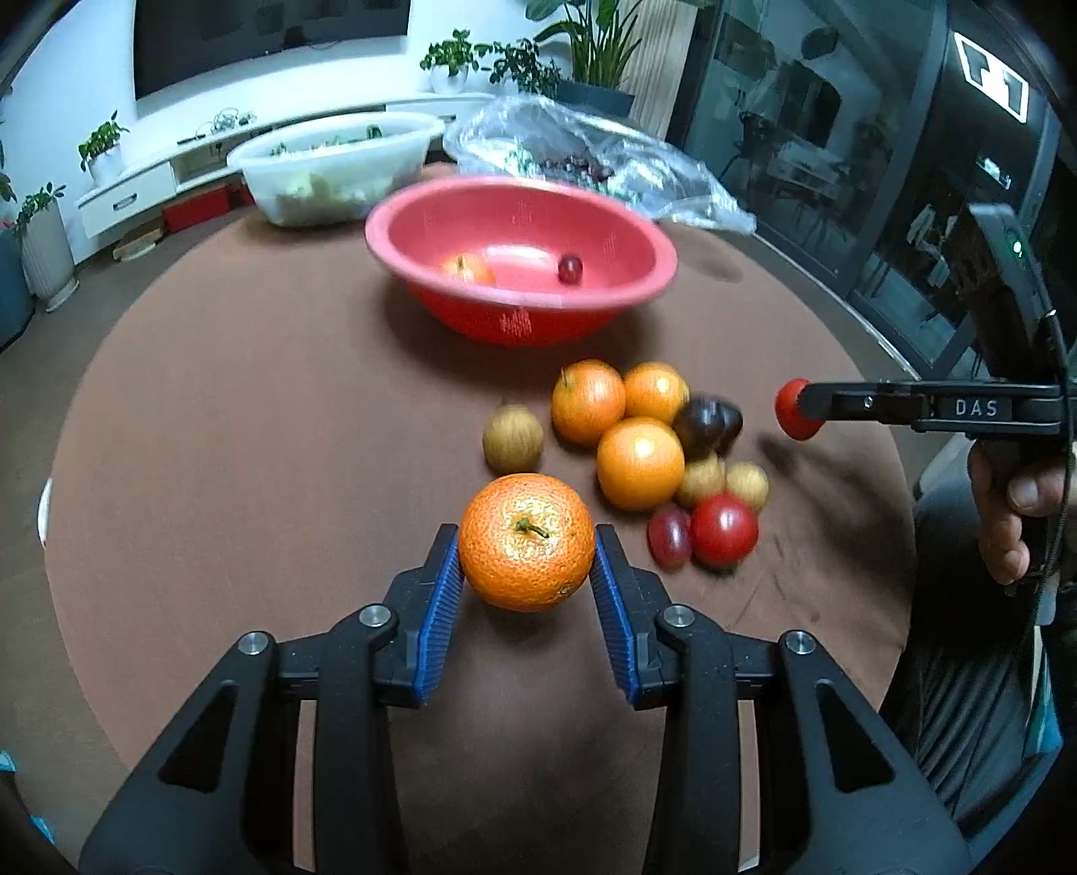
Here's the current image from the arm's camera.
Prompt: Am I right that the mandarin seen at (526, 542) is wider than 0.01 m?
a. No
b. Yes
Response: b

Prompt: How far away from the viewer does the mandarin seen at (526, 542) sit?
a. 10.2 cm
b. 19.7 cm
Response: a

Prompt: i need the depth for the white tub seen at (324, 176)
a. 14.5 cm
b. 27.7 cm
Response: b

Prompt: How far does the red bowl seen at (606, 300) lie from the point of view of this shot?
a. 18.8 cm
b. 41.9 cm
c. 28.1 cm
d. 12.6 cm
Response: a

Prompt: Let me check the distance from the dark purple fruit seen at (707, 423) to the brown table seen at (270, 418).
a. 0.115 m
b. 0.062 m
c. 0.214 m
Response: c

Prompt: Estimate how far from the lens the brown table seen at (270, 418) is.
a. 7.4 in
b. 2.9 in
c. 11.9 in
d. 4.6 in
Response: a

